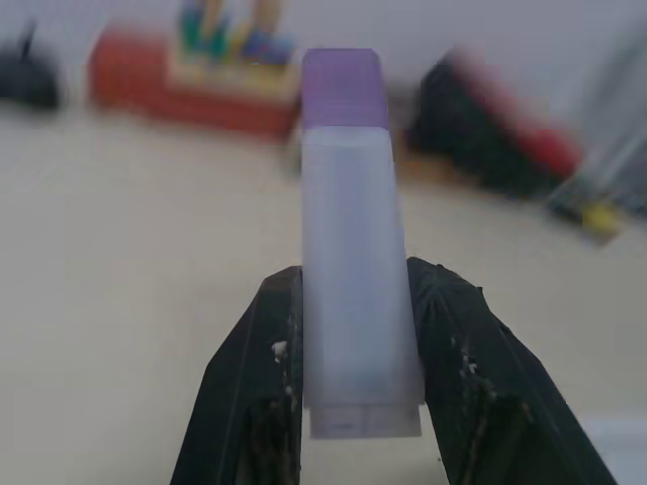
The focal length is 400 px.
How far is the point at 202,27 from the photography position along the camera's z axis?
15.28 inches

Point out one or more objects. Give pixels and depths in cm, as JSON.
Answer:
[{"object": "purple-capped marker", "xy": [349, 254], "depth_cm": 9.1}]

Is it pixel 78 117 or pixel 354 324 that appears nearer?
pixel 354 324

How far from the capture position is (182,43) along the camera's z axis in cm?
38.7

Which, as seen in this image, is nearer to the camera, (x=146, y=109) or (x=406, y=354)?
(x=406, y=354)

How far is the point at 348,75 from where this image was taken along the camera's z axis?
116 mm

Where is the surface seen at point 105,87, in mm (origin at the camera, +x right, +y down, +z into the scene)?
(-198, -145, 363)

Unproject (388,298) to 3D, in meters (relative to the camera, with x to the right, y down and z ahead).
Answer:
(0.014, 0.011, 0.085)

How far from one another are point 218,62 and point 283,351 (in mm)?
373

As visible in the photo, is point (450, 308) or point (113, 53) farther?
point (113, 53)

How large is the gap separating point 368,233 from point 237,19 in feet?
1.266

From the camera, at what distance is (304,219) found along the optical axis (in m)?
0.098

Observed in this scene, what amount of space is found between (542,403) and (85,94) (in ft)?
1.451

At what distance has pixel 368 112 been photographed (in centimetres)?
11.0

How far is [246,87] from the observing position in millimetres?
375

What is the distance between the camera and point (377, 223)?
0.095m

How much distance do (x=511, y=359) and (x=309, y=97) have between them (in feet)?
0.279

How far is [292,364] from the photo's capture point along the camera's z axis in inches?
2.56
